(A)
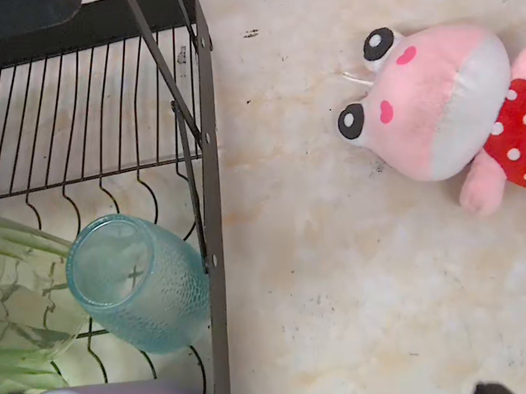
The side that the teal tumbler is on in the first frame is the left.
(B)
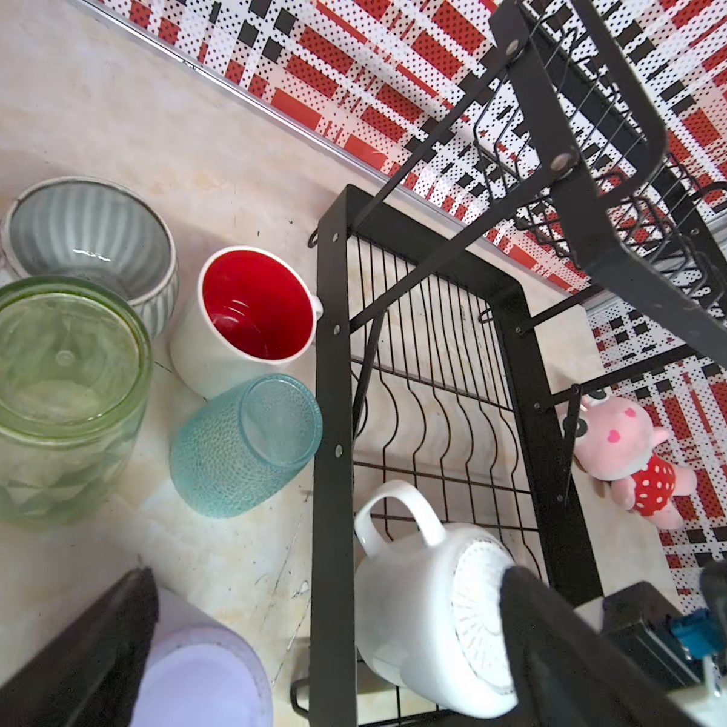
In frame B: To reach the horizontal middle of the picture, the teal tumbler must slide right.
